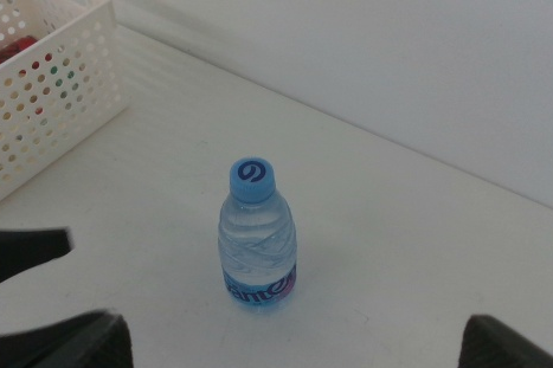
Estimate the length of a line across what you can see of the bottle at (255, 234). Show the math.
Actual span ≈ 6.1 cm
Opposite edges: (219, 234), (295, 234)
Span in the image = 295 - 219 = 76 px
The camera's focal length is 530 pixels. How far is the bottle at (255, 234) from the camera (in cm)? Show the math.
Depth = focal length * actual span / span in the image = 530 * 6.1 / 76 = 42.5 cm
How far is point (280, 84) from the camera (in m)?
0.67
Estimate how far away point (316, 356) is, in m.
0.47
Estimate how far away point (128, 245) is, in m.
0.54
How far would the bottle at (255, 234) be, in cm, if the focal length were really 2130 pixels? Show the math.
Depth = focal length * actual span / span in the image = 2130 * 6.1 / 76 = 171.0 cm
